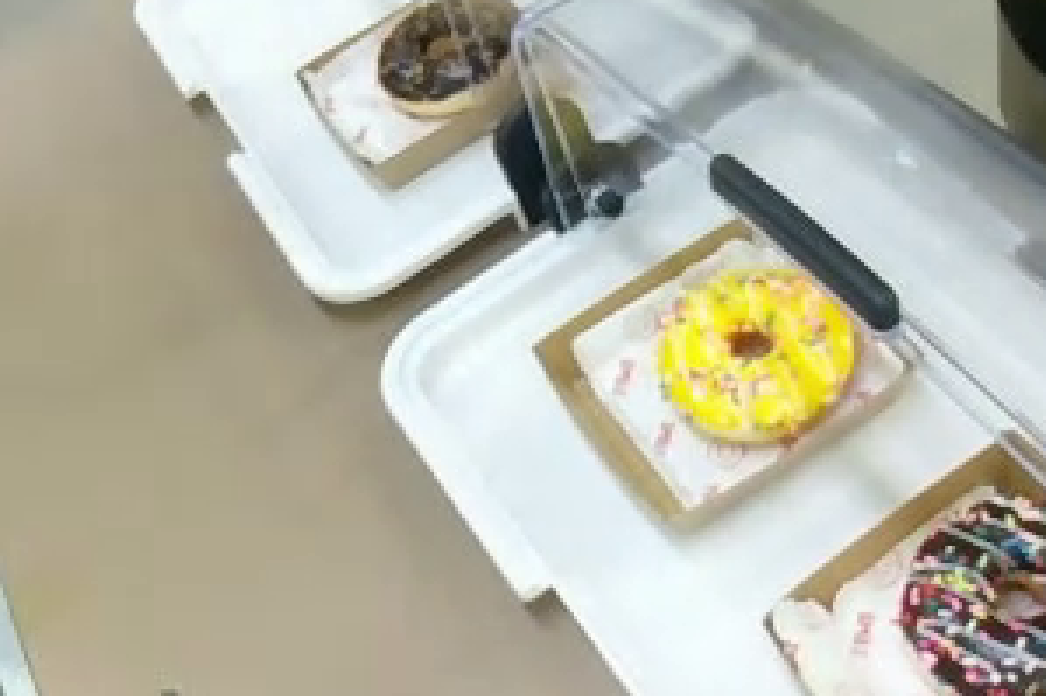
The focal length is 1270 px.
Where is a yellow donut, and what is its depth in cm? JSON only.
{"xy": [757, 351], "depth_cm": 58.8}
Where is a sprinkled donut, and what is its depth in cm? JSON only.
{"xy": [1016, 596], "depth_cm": 46.7}
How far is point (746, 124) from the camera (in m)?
0.46
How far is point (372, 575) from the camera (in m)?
0.62
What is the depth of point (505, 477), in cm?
61.8
